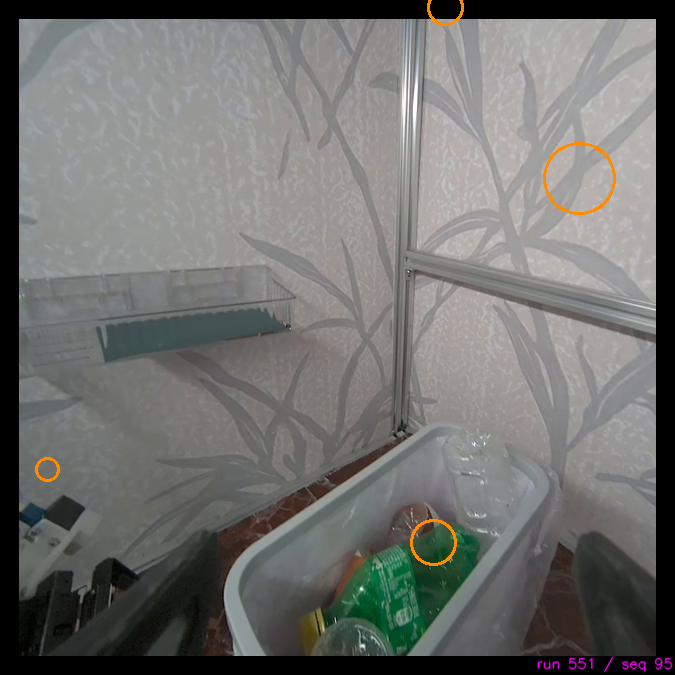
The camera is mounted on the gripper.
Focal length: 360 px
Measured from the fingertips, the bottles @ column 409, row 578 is 25cm away.
